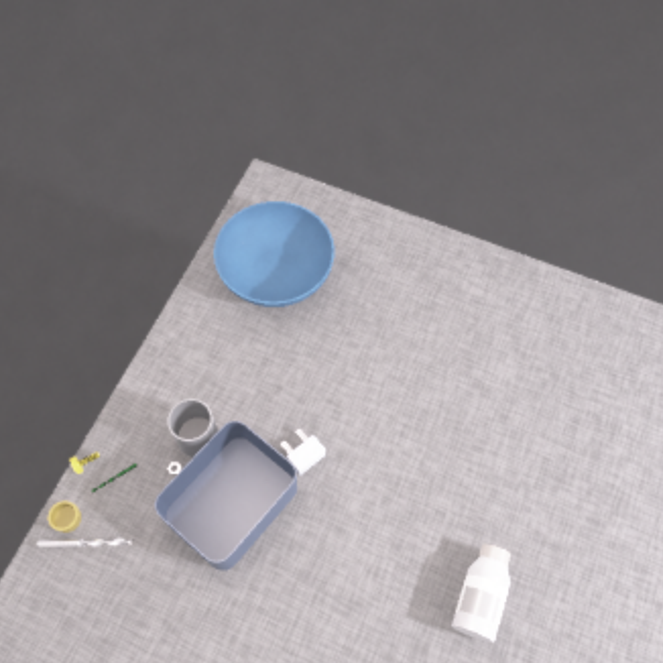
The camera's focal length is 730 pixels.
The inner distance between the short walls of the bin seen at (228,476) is 5.0 inches.
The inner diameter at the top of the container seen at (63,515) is 1.0 inches.
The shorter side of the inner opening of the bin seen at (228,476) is 3.8 inches.
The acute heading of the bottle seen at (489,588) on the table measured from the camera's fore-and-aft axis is 19°.
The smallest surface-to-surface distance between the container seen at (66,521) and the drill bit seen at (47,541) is 0.3 inches.
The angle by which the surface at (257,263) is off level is 3°.
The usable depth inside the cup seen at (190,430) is 2.1 inches.
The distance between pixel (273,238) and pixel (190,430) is 10.8 inches.
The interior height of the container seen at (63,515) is 0.5 inches.
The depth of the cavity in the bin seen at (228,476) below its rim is 2.1 inches.
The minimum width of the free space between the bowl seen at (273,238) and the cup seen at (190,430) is 5.5 inches.
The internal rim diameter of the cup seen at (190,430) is 1.7 inches.
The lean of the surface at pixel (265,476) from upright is 90°.
